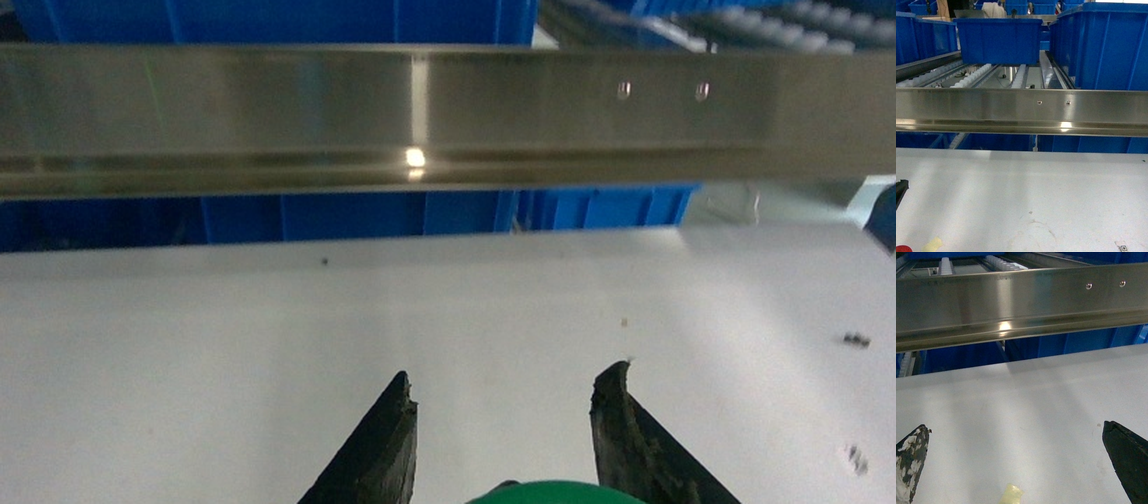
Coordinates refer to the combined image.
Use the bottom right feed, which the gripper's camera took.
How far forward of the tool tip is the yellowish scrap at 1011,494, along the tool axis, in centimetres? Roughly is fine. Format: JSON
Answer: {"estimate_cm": 8}
